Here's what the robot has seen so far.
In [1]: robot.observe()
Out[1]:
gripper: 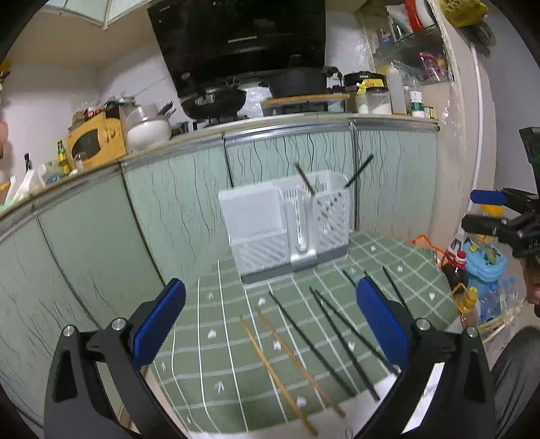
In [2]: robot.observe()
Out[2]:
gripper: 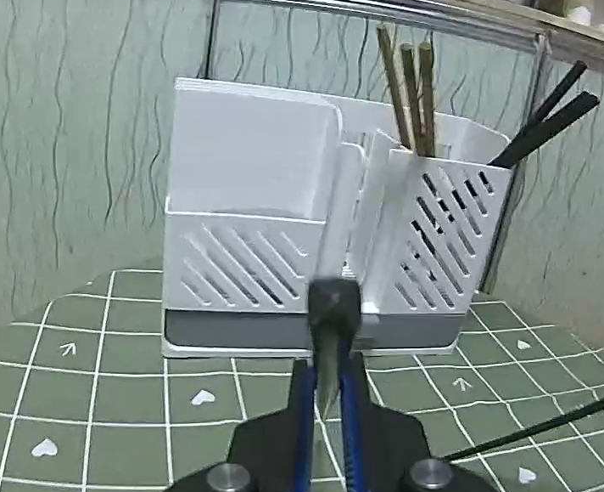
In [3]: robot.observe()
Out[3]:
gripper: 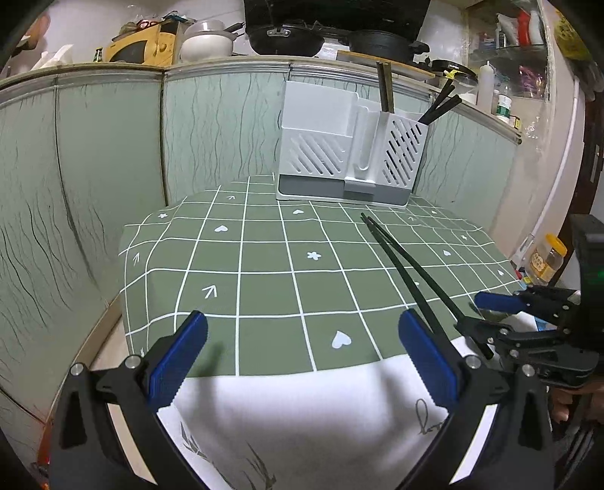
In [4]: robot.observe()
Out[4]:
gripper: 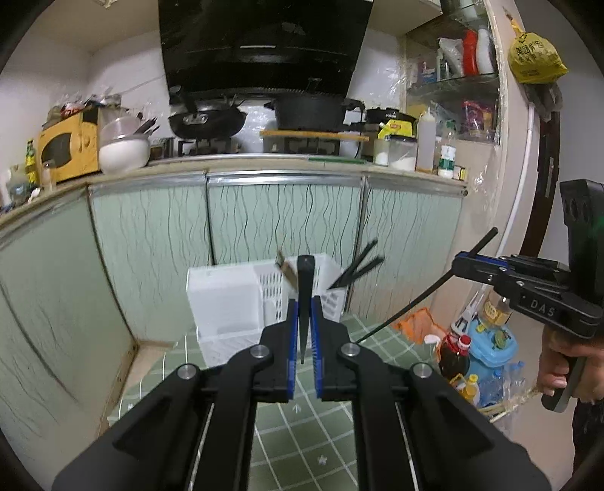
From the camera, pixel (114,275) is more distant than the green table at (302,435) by 0.373 m.
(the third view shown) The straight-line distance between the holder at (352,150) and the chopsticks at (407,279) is 0.213 m.
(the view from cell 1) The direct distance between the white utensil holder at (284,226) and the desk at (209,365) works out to 0.266 m.
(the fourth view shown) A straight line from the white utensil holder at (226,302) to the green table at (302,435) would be 0.234 m long.
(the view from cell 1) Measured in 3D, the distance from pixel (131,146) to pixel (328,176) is 0.736 m.
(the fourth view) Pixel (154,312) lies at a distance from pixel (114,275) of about 0.209 m.
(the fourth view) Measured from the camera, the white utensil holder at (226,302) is 0.313 m away.
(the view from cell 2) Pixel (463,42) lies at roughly 0.644 m from the camera.
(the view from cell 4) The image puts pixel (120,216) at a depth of 0.565 m.
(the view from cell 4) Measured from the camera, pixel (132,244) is 0.611 m away.
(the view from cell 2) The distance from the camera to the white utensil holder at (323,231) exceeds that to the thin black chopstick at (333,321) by 0.211 m.
